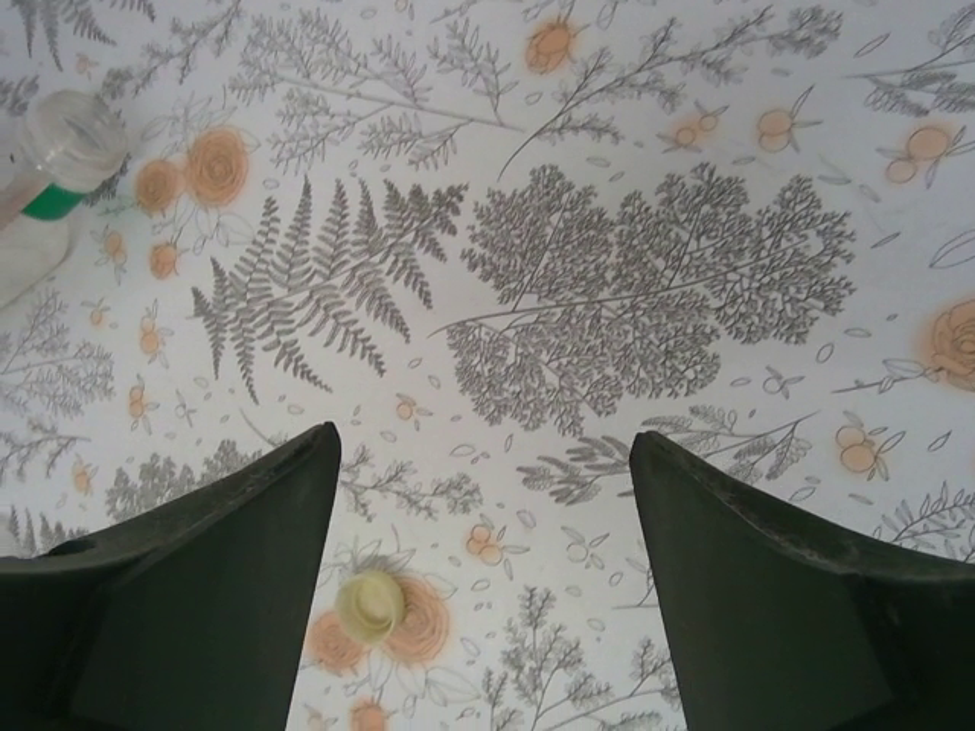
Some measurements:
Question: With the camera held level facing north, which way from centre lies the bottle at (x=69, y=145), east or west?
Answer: West

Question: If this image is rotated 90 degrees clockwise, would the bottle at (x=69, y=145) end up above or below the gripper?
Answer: Above

